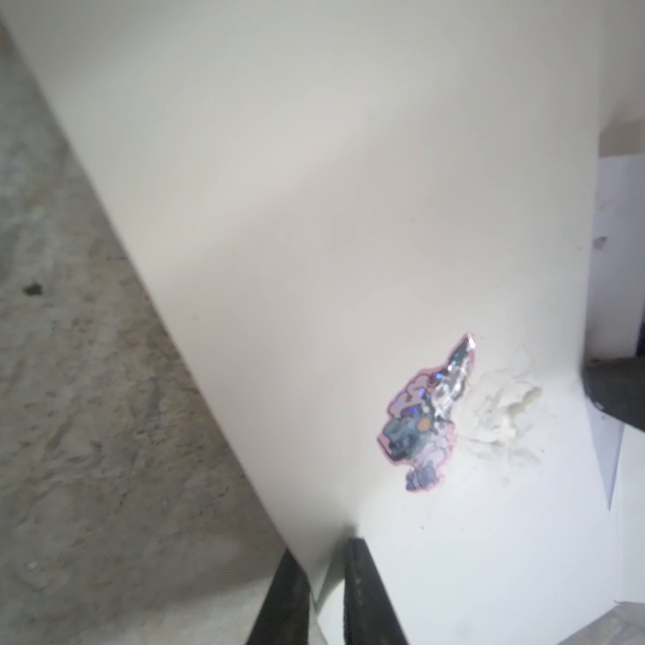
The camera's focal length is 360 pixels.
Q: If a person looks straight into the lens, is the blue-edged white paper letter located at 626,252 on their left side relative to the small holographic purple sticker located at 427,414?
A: yes
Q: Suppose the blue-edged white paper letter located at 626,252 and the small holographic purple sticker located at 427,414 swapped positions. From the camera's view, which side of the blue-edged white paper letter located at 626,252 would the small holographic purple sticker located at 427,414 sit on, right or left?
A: right
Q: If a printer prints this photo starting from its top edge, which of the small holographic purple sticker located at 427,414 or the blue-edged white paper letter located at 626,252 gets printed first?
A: the blue-edged white paper letter
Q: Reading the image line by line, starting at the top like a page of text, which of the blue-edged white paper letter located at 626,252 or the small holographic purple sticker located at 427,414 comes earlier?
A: the blue-edged white paper letter
